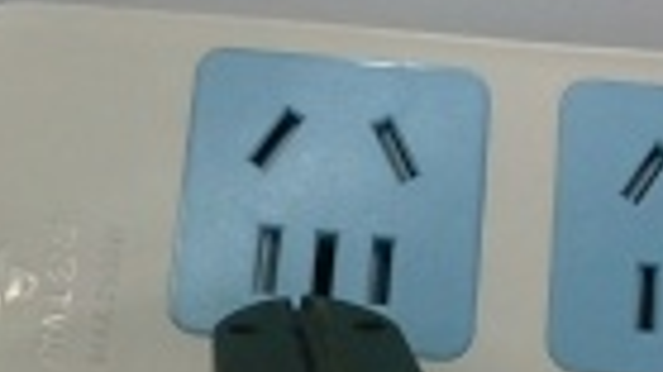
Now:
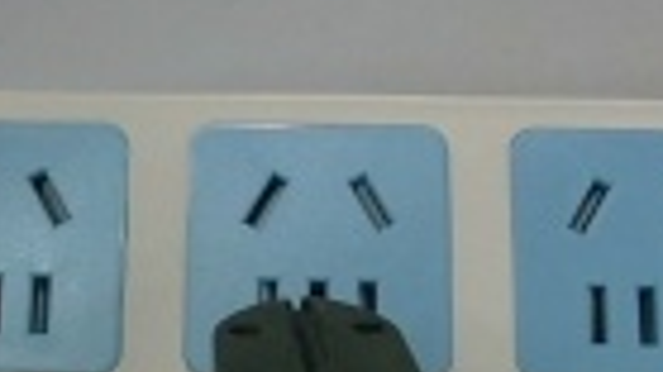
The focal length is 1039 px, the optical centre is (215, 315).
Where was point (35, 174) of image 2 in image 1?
[379, 121]
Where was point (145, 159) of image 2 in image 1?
[508, 114]
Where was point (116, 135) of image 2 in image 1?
[476, 84]
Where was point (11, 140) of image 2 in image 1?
[353, 80]
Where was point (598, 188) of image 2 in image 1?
out of view
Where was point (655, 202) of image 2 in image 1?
out of view
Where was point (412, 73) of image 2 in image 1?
out of view
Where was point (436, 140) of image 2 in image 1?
out of view
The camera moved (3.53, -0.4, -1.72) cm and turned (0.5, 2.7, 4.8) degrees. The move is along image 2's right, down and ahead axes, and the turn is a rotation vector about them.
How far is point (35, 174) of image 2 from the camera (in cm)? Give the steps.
Match in image 1: (379, 121)
Lens distortion: small
With the camera's turn undone = (379, 121) rotated by (-0.5, -2.7, -4.8) degrees = (313, 121)
Shift in x = 313 − 35 = 278 px
Pixels from centre = 313 − 215 = 98 px
Depth = (focal length × move right − pixels from centre × move ahead) / shift = (1039 × 3.53 − 98 × (-1.72)) / 278 = (3667.67 − (-168.56)) / 278 = 3836.23 / 278 = 13.8 cm
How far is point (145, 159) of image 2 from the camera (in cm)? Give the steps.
Match in image 1: (508, 114)
Lens distortion: small
With the camera's turn undone = (508, 114) rotated by (-0.5, -2.7, -4.8) degrees = (438, 104)
Shift in x = 438 − 145 = 293 px
Pixels from centre = 438 − 215 = 223 px
Depth = (focal length × move right − pixels from centre × move ahead) / shift = (1039 × 3.53 − 223 × (-1.72)) / 293 = (3667.67 − (-383.56)) / 293 = 4051.23 / 293 = 13.8 cm
